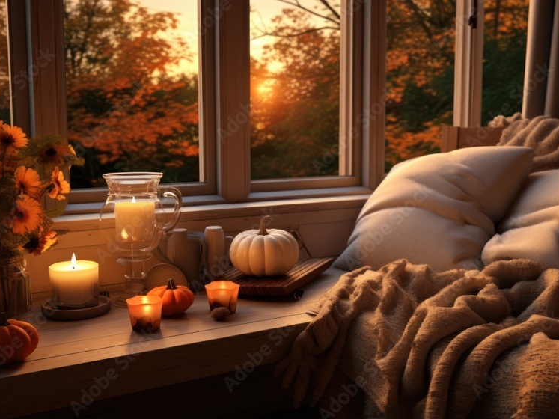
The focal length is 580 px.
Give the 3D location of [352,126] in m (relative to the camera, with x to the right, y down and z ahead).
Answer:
(0.28, -0.32, 2.22)

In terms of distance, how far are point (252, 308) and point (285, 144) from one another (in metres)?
2.00

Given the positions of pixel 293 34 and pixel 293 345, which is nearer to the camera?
pixel 293 345

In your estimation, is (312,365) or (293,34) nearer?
(312,365)

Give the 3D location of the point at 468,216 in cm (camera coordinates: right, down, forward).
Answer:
(54, 2, 162)

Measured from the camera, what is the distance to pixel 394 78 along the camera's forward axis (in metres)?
3.95

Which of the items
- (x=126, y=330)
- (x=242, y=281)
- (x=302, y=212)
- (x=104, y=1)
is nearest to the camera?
(x=126, y=330)

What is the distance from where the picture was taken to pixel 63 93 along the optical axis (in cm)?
166

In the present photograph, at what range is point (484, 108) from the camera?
4.08 meters

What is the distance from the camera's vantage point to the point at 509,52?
401cm

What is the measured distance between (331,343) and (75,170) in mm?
2370

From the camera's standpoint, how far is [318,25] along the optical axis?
3.30m

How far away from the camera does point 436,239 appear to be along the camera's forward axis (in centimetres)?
158

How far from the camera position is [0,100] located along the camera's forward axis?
1663 mm

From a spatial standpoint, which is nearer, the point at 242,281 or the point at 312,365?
the point at 312,365

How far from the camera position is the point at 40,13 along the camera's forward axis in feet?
5.27

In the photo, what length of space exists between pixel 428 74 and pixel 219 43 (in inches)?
95.7

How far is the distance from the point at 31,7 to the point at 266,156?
73.5 inches

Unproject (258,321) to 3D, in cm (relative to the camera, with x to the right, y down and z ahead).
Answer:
(-5, 27, 138)

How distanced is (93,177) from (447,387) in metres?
2.55

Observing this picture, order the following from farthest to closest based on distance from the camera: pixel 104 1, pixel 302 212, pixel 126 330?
pixel 104 1, pixel 302 212, pixel 126 330

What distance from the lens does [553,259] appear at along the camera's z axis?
136cm

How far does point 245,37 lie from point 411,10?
7.57 ft
